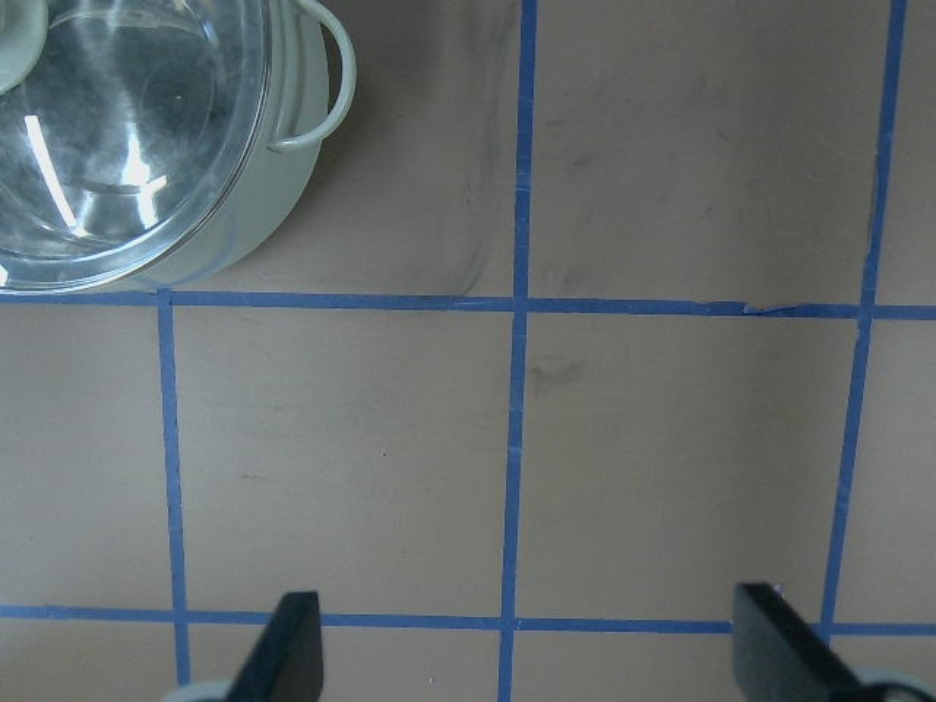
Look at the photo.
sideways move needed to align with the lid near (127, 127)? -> 208mm to the left
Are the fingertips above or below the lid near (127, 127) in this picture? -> below
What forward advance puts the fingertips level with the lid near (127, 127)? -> 239mm
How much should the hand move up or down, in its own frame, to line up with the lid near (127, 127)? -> 164mm up
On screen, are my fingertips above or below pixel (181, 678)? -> above
